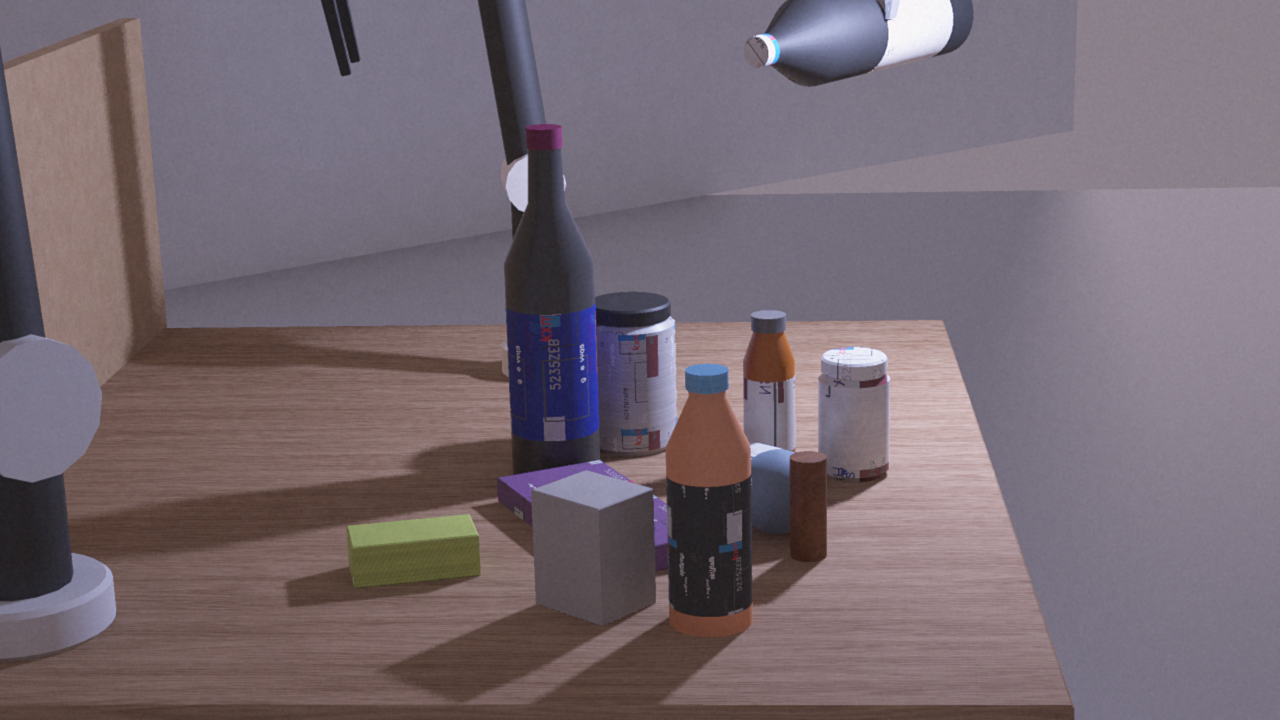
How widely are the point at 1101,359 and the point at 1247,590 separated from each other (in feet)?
4.219

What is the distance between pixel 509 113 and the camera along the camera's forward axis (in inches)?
79.57

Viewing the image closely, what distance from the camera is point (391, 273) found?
5.286 meters

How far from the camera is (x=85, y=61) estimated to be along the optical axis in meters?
2.068

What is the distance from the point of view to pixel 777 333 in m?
1.776

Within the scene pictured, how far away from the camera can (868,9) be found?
6.636 feet

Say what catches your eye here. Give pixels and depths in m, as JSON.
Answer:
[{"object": "box", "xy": [594, 547], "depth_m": 1.462}, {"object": "cylinder", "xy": [808, 506], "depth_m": 1.574}]

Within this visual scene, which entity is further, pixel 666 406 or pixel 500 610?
pixel 666 406

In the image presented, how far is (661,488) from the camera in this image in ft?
5.774

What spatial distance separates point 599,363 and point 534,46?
397.8cm

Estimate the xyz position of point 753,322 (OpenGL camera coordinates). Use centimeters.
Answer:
(9.7, 3.2, -177.7)

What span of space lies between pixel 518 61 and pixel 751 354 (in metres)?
0.419

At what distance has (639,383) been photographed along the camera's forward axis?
71.74 inches

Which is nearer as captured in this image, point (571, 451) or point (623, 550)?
point (623, 550)

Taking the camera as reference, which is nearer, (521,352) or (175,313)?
(521,352)

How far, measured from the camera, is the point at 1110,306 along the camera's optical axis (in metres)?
4.779

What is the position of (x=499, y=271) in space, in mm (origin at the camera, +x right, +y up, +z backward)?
(-355, 224, -5277)

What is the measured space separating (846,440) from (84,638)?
643 mm
